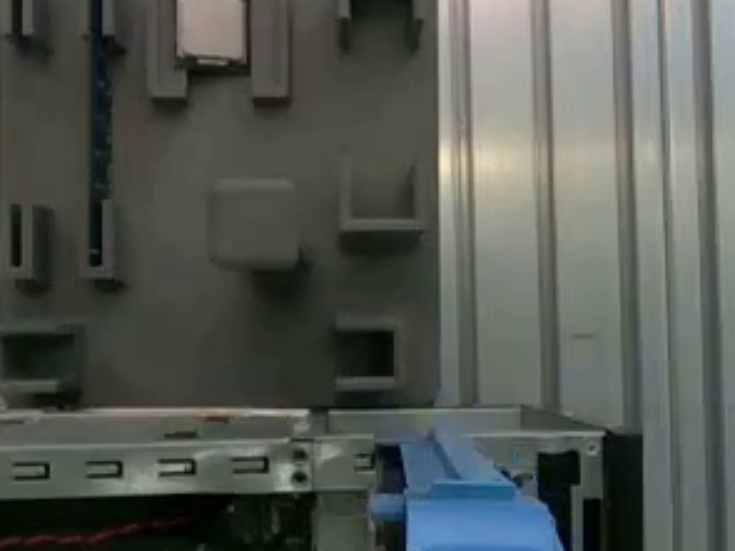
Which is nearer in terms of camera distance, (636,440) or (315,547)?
(636,440)

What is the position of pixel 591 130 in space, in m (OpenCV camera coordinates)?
(0.110, -0.071, 0.488)

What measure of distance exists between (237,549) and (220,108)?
0.678ft

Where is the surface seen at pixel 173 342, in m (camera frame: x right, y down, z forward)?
(-0.092, 0.032, 0.469)

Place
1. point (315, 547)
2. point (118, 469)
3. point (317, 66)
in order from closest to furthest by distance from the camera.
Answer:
point (118, 469) → point (315, 547) → point (317, 66)

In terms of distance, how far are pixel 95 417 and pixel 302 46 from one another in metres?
0.20

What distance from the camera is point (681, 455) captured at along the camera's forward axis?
0.47 metres

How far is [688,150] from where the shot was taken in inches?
19.21

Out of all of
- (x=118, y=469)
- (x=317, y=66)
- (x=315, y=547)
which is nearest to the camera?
(x=118, y=469)

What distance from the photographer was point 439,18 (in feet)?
1.61

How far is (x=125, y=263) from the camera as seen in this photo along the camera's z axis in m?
0.47

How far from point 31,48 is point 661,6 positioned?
0.31 meters

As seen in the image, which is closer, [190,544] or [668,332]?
[190,544]

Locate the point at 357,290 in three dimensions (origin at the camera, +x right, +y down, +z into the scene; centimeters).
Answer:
(-0.5, 0.7, 47.3)

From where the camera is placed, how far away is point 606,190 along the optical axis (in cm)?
48.5

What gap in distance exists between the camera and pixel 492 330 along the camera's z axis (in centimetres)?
47.9

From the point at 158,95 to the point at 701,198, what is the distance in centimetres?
26.7

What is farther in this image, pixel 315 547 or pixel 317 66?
pixel 317 66

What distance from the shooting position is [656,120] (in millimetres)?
489

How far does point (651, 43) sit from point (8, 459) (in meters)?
0.36

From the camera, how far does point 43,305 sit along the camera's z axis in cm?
46.8

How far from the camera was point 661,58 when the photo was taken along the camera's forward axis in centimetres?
49.3

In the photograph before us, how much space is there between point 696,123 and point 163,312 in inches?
10.87
